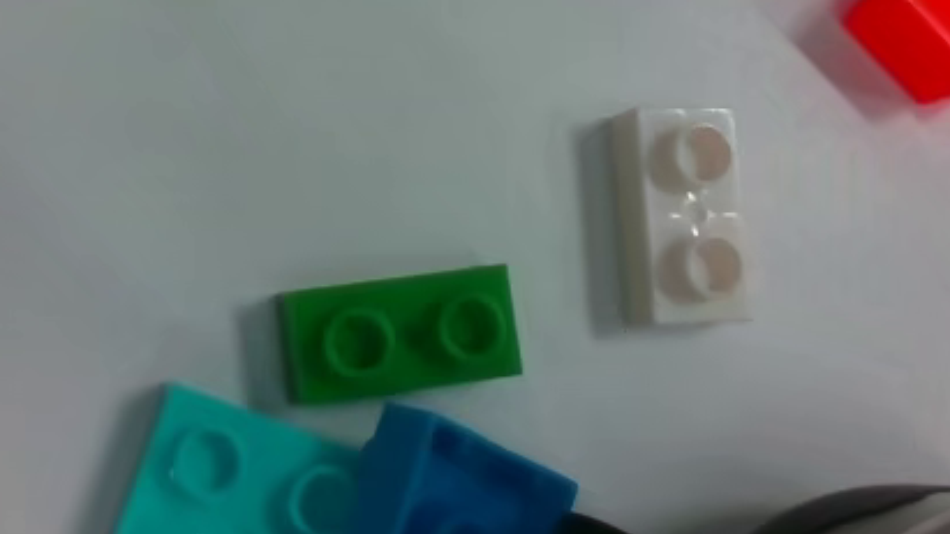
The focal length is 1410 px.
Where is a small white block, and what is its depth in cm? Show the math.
Location: (673, 153)
Opposite edges: (672, 109), (689, 323)
Size in pixels = sqrt((689 - 672)^2 + (323 - 109)^2) = 215 px
Real size ≈ 3.1 cm
Distance = focal length * real size / size in pixels = 1410 * 3.1 / 215 = 20.3 cm
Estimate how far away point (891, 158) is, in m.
0.219
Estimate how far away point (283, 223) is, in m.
0.198
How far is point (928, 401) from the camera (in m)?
0.213
